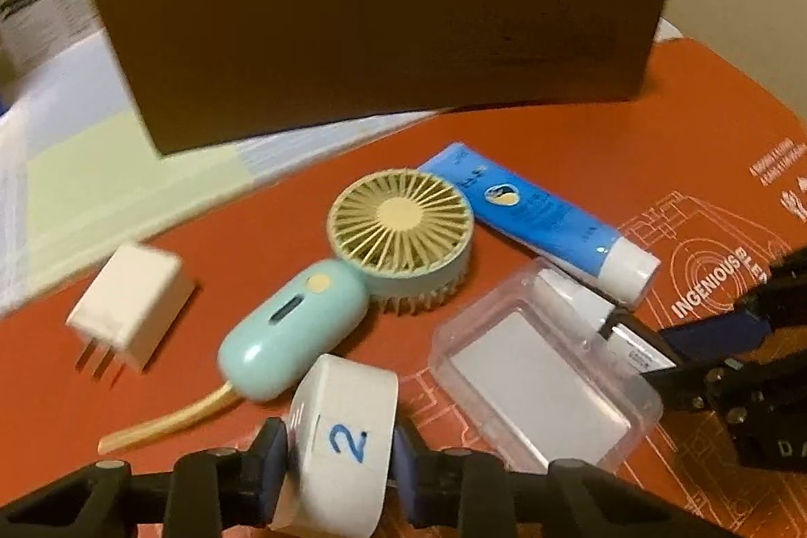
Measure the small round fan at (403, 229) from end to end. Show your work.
Physical size ≈ 6.7 cm
Edges: (360, 179), (454, 289)
Apparent size = √((454 - 360)² + (289 - 179)²) = 145 px
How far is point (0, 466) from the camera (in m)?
0.201
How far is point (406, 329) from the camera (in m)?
0.225
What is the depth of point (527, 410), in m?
0.195
